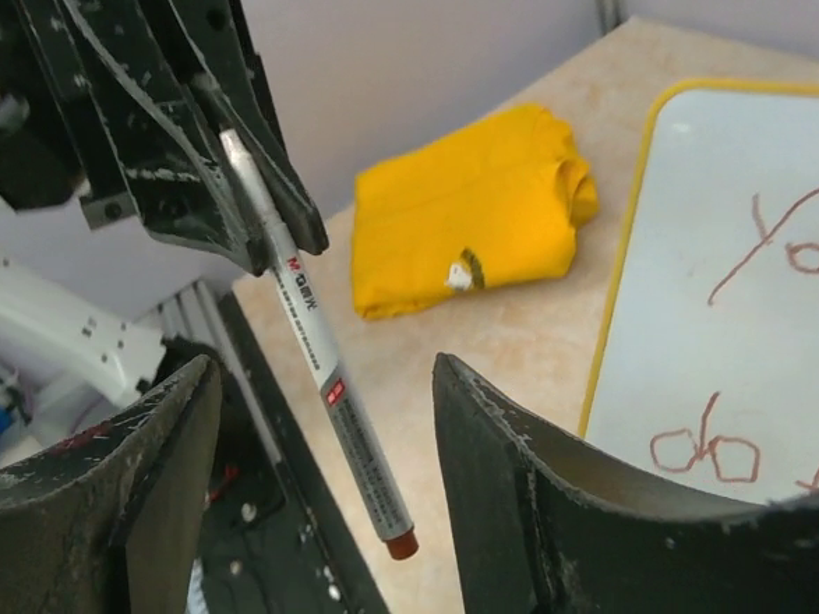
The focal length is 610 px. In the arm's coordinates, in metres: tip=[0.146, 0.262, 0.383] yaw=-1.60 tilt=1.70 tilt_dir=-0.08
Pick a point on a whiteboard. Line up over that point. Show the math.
Whiteboard: at (759, 398)
Going straight down, the gripper lands at: (356, 410)
Error right in the image ≈ 0.166 m
Error up in the image ≈ 0.120 m
Image right, in the arm's axes = (cos(yaw), sin(yaw)) = (cos(-1.60), sin(-1.60)) = (-0.029, -1.000)
Image up, in the arm's axes = (-sin(yaw), cos(yaw)) = (1.000, -0.029)
Move = error right × image right + error up × image up = 0.166 × (-0.029, -1.000) + 0.120 × (1.000, -0.029) = (0.115, -0.169) m
Goal = tip + move = (0.146, 0.262) + (0.115, -0.169) = (0.261, 0.093) m
Distance to move = √(0.115² + (-0.169)²) = 0.204 m
Lined up before moving (within 0.02 m)? 0.204 ≥ 0.02, so no
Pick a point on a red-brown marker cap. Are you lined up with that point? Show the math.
Red-brown marker cap: at (402, 544)
Going straight down, the gripper lands at: (356, 410)
Error right in the image ≈ 0.000 m
Error up in the image ≈ -0.021 m
Image right, in the arm's axes = (cos(yaw), sin(yaw)) = (cos(-1.60), sin(-1.60)) = (-0.029, -1.000)
Image up, in the arm's axes = (-sin(yaw), cos(yaw)) = (1.000, -0.029)
Move = error right × image right + error up × image up = 0.000 × (-0.029, -1.000) + (-0.021) × (1.000, -0.029) = (-0.021, 0.001) m
Goal = tip + move = (0.146, 0.262) + (-0.021, 0.001) = (0.125, 0.263) m
Distance to move = √((-0.021)² + 0.001²) = 0.021 m
Lined up (within 0.02 m)? 0.021 ≥ 0.02, so no
